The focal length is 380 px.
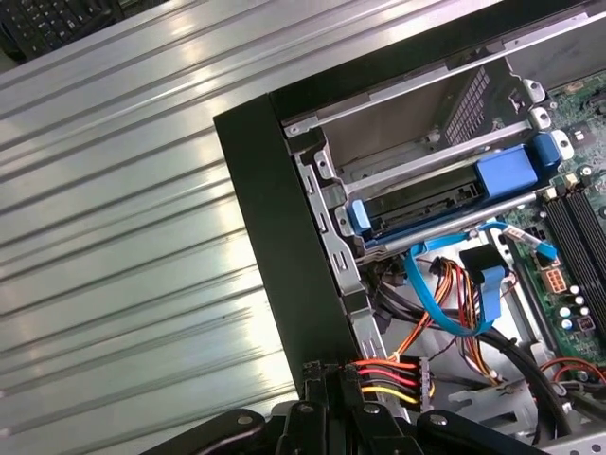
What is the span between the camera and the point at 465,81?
0.268m

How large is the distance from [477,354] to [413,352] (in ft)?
0.246

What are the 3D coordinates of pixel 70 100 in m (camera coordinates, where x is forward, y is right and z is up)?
(0.455, -0.285, 0.161)

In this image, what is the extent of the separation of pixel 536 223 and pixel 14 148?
1.933 ft

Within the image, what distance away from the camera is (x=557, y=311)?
31.9 centimetres

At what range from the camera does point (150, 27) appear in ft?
1.469

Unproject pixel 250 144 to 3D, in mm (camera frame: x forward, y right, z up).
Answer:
(213, -30, 50)

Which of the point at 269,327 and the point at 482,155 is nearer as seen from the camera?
the point at 482,155

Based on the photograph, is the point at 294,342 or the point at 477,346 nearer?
the point at 294,342

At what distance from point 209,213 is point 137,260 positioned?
0.096 meters

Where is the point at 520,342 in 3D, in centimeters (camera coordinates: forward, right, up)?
(33.1, 19.4, -9.8)

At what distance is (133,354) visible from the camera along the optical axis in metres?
0.396

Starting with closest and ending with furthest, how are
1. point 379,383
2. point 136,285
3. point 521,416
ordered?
point 379,383 → point 521,416 → point 136,285

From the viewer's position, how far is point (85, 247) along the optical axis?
426mm

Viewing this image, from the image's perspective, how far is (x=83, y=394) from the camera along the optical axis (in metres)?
0.397

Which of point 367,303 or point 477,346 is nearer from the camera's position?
point 367,303

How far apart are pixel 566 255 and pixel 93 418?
488mm

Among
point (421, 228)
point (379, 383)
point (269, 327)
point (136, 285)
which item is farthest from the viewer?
point (136, 285)

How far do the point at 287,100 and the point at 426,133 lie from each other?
0.204m

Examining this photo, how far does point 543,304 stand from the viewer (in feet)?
1.062

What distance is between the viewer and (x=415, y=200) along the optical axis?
21.4 centimetres

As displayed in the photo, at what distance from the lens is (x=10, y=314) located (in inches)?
16.94

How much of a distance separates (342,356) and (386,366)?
24 millimetres
